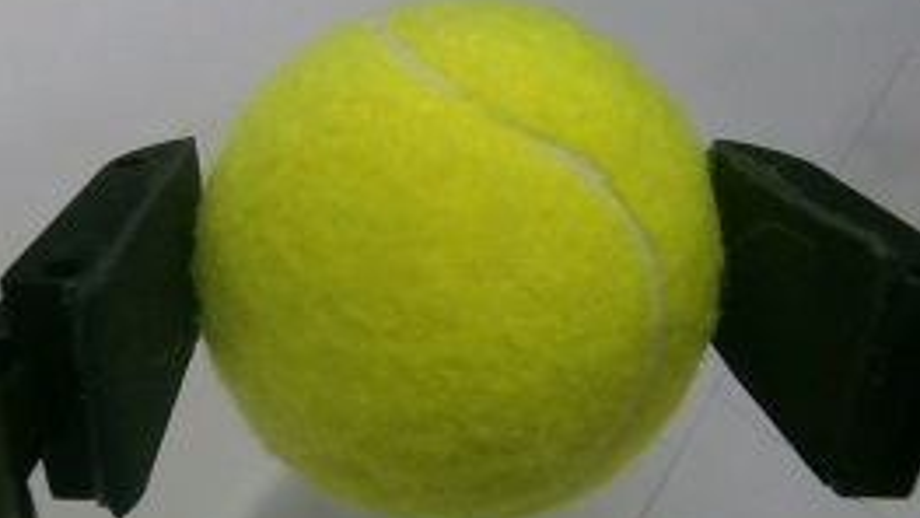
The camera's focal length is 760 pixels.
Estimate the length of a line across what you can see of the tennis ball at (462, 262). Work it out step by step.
Actual size ≈ 6.6 cm
Edges: (197, 262), (718, 262)
Size in the image = 718 - 197 = 521 px
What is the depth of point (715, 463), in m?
0.190
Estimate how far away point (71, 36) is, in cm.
23.0
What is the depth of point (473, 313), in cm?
8.1
